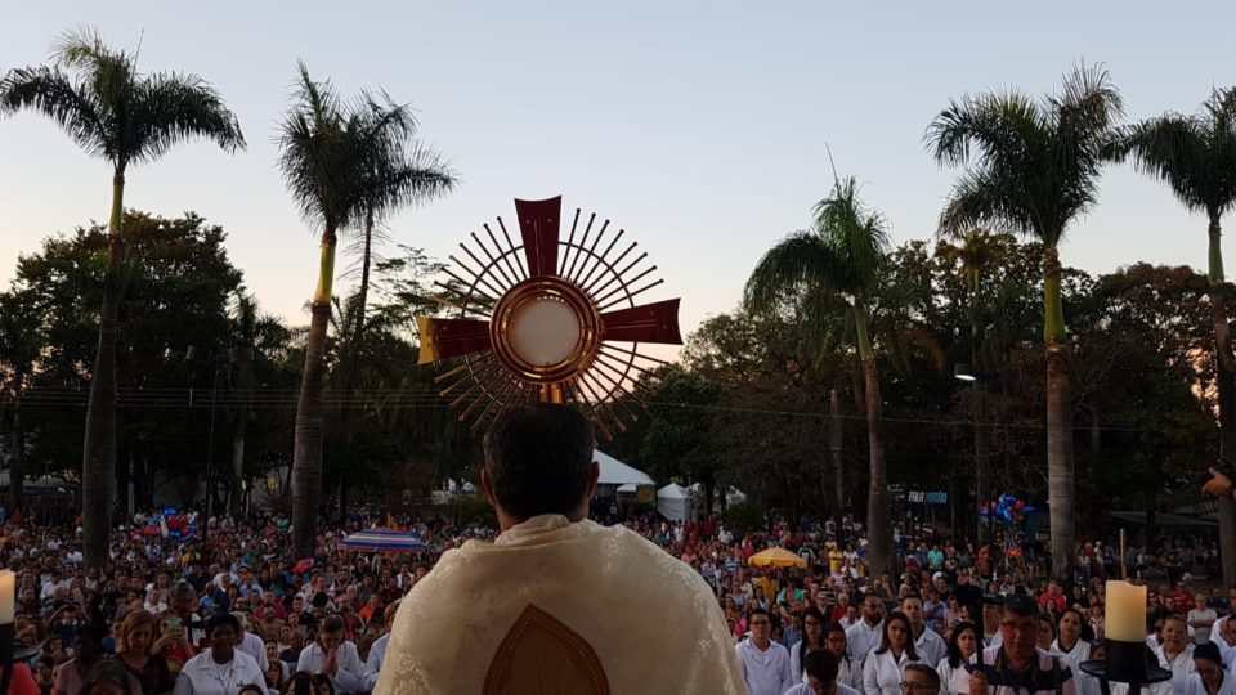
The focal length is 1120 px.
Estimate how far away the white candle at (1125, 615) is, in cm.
374.0
